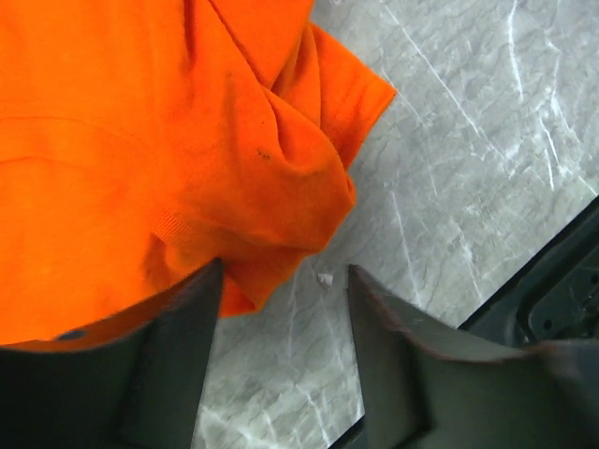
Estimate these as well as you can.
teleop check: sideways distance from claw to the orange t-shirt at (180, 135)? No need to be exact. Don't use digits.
left three centimetres
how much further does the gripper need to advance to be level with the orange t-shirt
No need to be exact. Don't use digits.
one centimetre
